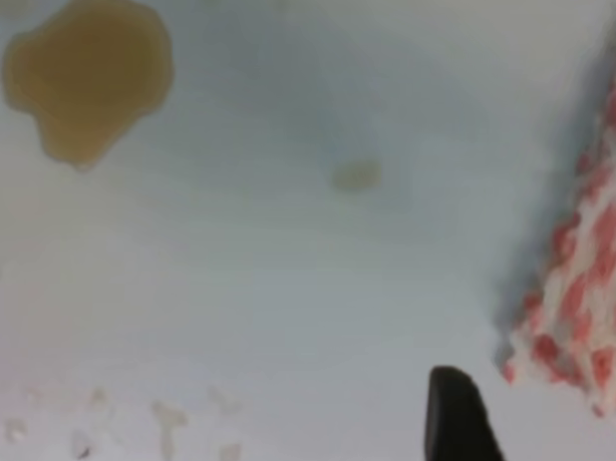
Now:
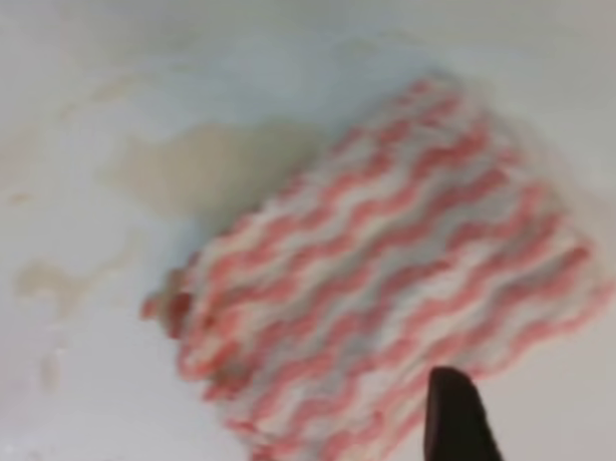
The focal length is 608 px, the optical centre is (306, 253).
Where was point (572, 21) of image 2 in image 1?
out of view
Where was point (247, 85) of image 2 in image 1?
out of view
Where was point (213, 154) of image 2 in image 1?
out of view
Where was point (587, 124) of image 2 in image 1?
out of view
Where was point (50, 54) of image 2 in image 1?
out of view
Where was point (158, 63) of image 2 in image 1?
out of view
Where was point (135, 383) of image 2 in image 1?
out of view
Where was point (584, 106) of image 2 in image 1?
out of view
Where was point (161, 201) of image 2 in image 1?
out of view
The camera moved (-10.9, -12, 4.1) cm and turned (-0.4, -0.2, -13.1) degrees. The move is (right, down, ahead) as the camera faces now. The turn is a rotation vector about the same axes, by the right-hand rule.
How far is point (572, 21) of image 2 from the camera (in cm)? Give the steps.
Match in image 1: out of view, so can't triangulate
Depth ≈ 18.5 cm
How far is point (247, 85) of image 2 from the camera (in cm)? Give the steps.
Match in image 1: out of view, so can't triangulate
Depth ≈ 20.6 cm
